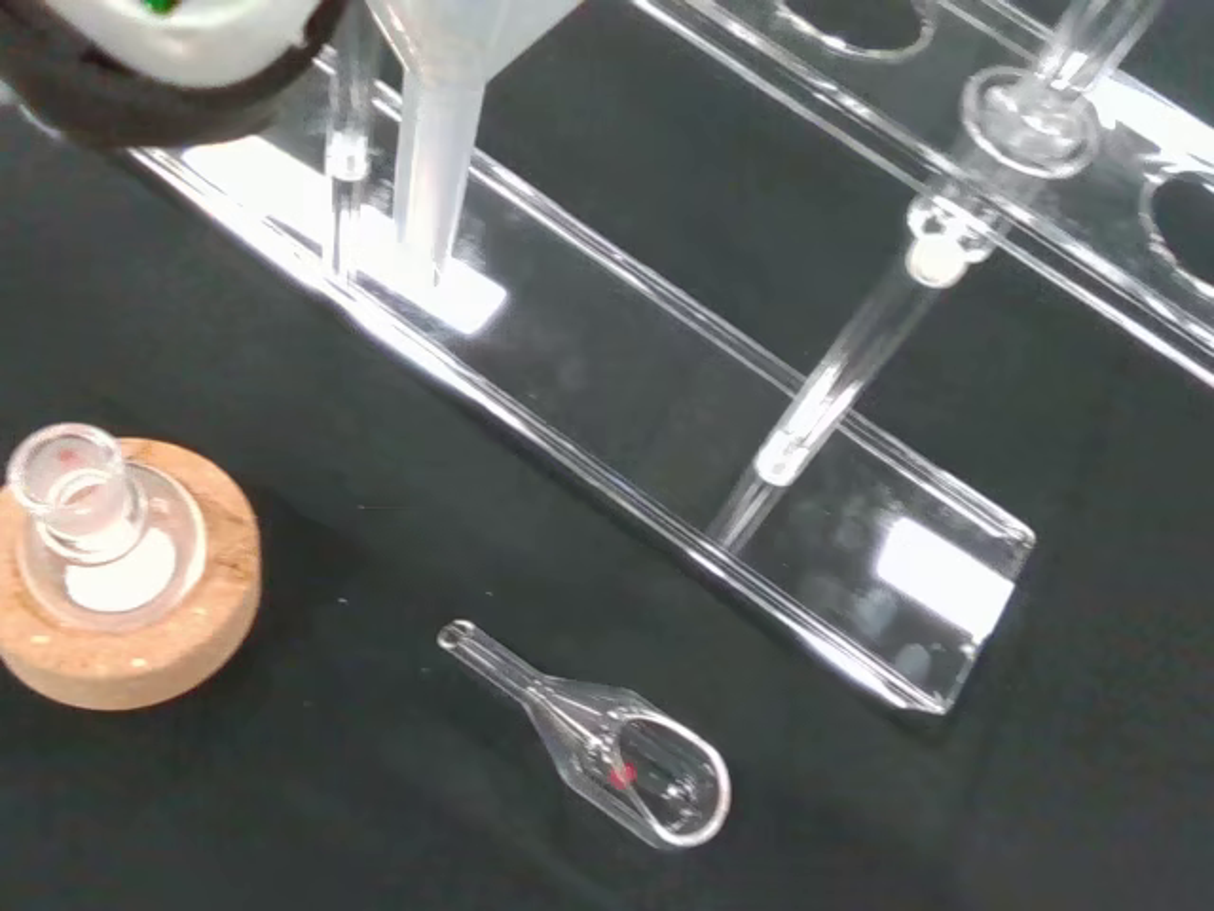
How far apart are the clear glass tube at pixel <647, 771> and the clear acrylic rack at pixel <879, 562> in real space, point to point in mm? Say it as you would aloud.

One hundred twenty-eight millimetres

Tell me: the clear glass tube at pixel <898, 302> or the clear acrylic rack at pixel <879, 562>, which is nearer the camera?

The clear glass tube

